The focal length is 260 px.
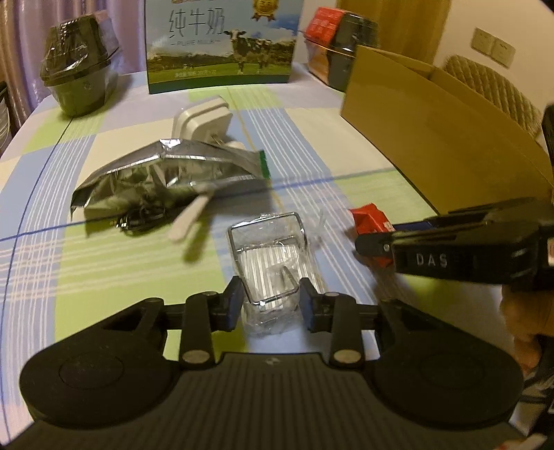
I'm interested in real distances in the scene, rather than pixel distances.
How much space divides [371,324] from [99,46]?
1.536ft

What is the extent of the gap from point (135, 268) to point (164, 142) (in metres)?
0.10

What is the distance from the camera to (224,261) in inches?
7.75

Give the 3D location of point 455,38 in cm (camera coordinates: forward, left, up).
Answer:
(58.2, -66.5, 66.5)

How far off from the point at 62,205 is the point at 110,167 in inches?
3.88

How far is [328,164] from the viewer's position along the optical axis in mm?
297

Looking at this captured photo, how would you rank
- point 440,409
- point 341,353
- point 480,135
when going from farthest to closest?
point 480,135 → point 341,353 → point 440,409

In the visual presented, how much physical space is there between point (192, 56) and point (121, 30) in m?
1.00

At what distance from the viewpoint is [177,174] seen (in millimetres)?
191

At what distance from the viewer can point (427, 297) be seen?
0.633ft

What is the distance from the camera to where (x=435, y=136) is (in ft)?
0.79

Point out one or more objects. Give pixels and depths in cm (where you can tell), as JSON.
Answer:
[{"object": "black cable", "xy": [138, 217]}, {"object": "white stick", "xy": [188, 217], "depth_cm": 18.3}, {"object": "candy", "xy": [372, 219], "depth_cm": 19.4}, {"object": "wrapped dark bowl", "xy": [80, 82], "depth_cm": 26.6}, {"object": "silver foil bag", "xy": [166, 176], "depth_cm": 19.0}, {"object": "milk carton", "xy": [221, 45], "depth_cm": 36.0}]

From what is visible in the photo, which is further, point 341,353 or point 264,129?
point 264,129

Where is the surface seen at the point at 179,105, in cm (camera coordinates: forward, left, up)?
(35.7, 14.6, 17.9)

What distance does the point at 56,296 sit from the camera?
14.7cm

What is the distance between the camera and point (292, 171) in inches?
11.05

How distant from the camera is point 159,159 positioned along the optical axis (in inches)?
6.95

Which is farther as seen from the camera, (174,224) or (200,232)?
(200,232)
